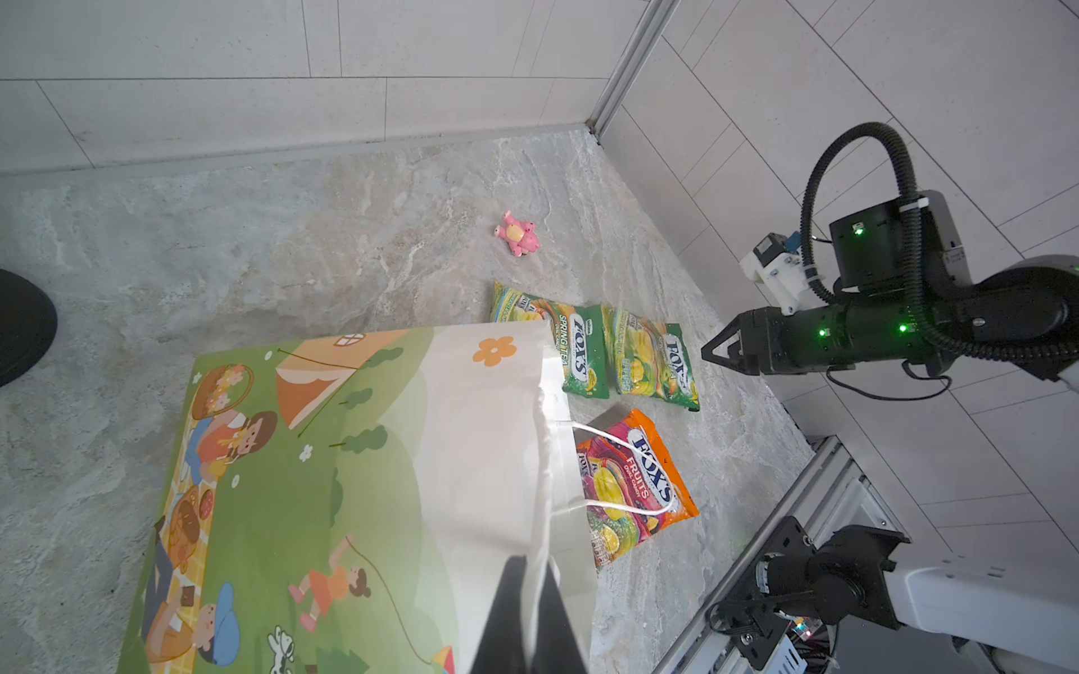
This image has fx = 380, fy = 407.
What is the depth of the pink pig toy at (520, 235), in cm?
52.6
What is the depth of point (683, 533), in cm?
47.2
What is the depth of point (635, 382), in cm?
51.1
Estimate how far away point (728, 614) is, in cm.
43.1
